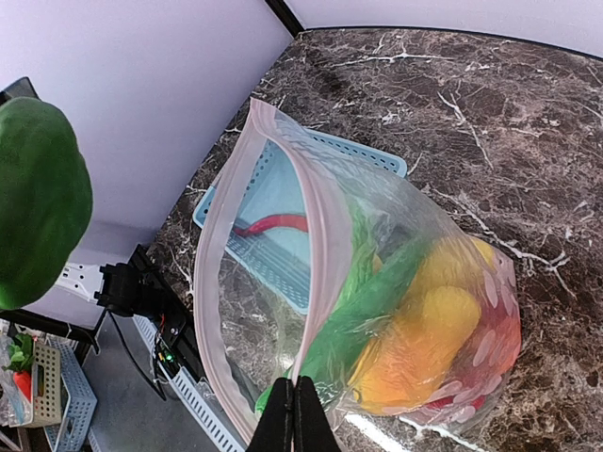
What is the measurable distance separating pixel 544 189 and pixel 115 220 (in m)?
0.808

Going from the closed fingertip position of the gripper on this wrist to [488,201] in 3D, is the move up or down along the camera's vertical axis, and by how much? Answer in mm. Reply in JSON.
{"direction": "up", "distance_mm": 84}

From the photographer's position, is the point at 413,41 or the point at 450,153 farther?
the point at 413,41

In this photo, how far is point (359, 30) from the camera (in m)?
0.631

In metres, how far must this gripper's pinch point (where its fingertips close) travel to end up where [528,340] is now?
0.315

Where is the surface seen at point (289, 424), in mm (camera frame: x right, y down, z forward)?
(-1, 50, 72)

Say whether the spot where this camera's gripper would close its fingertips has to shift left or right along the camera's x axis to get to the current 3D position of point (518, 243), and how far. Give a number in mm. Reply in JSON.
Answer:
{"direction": "right", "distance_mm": 264}

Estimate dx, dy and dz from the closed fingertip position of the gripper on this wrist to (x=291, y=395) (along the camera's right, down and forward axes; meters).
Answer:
(-0.001, -0.004, -0.011)

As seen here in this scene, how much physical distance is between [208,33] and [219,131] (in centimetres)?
25.1

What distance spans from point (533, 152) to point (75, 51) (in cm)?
80.6

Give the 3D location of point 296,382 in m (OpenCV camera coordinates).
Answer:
(0.001, 0.046, 0.088)

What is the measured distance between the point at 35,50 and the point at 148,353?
65.0cm

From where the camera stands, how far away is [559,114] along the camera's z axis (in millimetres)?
329

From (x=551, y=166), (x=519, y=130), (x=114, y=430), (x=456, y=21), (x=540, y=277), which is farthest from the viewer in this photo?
(x=114, y=430)

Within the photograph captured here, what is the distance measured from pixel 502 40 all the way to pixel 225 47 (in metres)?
0.615

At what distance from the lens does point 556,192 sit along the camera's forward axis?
30.4 cm

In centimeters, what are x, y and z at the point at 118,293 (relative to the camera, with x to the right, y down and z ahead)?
(-29.3, 11.2, 48.1)

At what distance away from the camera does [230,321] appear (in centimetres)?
49.3

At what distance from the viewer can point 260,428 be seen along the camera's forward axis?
0.216 feet

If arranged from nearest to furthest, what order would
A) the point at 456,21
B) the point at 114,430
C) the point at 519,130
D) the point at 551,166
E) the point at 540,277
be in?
the point at 540,277 < the point at 551,166 < the point at 519,130 < the point at 456,21 < the point at 114,430

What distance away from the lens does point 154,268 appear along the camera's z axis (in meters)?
0.668

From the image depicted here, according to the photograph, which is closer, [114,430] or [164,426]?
[164,426]

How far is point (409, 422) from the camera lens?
0.302 m

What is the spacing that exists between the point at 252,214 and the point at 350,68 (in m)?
0.352

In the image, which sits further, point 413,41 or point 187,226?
point 187,226

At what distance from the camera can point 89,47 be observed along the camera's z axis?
494 millimetres

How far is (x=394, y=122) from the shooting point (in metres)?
0.480
